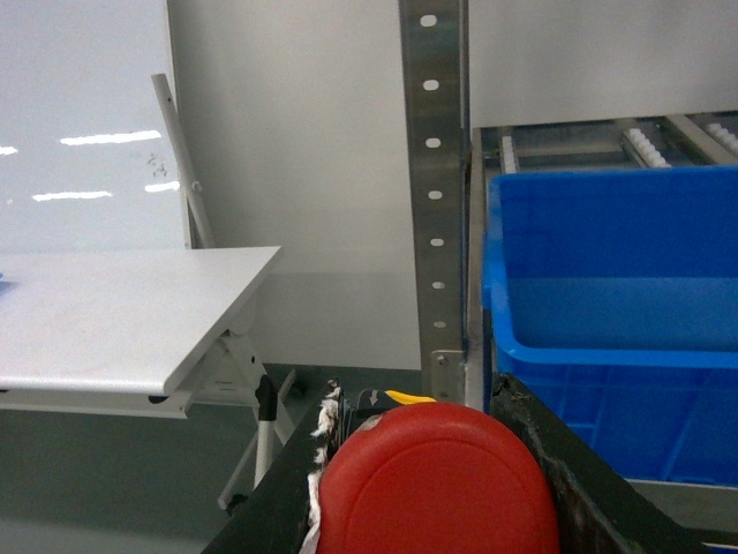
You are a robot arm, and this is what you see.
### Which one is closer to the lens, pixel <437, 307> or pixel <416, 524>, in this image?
pixel <416, 524>

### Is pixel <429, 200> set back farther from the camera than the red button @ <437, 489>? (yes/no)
Yes

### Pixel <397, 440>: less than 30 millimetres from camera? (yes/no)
No

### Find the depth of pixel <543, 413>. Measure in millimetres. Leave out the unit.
81

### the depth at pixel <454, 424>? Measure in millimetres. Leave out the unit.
70

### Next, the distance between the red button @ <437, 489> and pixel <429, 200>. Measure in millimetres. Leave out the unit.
400

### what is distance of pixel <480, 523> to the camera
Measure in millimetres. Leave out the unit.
65

